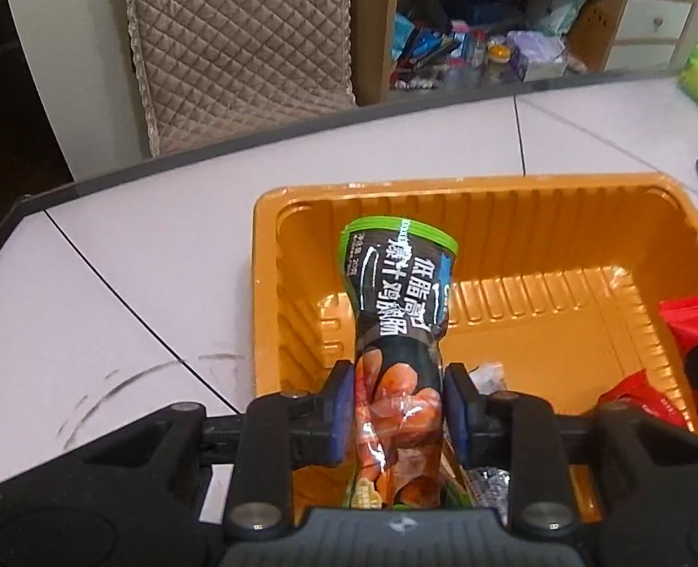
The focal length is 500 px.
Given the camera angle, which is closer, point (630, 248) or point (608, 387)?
point (608, 387)

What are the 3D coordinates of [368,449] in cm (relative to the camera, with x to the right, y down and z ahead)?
(0.5, 4.8, 13.8)

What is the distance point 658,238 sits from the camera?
288 millimetres

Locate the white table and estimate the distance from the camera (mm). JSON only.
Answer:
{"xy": [81, 297], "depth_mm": 305}

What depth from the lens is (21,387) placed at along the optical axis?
264 millimetres

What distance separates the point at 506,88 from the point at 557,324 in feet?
0.895

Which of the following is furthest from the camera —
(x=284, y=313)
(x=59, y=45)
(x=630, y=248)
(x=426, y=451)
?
(x=59, y=45)

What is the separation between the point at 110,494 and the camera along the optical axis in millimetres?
63

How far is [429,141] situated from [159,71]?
0.682m

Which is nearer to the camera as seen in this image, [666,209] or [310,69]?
[666,209]

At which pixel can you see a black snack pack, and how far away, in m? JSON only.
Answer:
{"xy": [399, 323], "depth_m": 0.159}

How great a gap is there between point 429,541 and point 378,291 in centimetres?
11.4

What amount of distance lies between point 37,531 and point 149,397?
0.753ft

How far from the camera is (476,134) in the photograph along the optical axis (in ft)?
1.332

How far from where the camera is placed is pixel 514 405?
4.06 inches

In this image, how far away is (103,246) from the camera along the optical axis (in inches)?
12.98

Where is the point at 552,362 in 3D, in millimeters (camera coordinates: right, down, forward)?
(121, 49, 279)

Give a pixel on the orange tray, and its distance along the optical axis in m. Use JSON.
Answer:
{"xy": [554, 222], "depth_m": 0.288}

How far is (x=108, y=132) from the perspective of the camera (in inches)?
46.46

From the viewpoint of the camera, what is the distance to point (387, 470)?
133mm
